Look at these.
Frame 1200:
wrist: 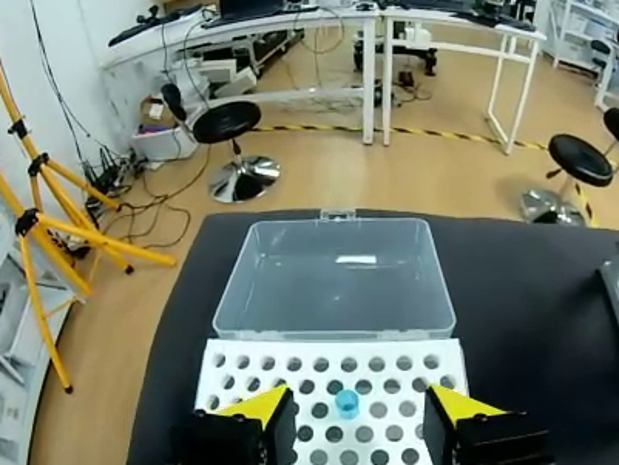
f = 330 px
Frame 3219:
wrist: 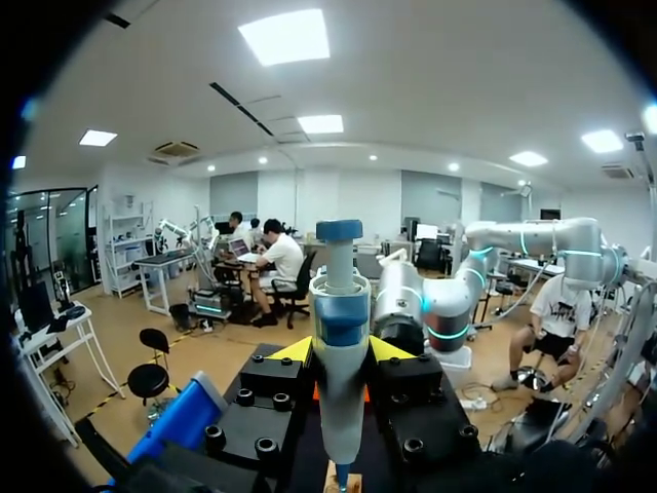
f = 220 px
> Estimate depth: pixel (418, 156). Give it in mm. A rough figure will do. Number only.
3763
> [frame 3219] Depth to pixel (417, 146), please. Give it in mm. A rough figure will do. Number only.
3377
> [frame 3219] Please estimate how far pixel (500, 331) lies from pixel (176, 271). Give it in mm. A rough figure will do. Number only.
6122
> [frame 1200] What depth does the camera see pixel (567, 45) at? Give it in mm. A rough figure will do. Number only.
2605
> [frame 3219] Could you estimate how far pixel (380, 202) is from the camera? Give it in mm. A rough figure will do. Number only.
5199
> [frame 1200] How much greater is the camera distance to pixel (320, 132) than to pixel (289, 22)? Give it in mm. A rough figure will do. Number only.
637
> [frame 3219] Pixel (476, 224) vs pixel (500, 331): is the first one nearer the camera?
yes
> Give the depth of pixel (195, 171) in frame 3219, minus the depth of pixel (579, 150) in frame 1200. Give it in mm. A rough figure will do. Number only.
3322
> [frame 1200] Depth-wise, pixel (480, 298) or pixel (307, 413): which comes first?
pixel (307, 413)
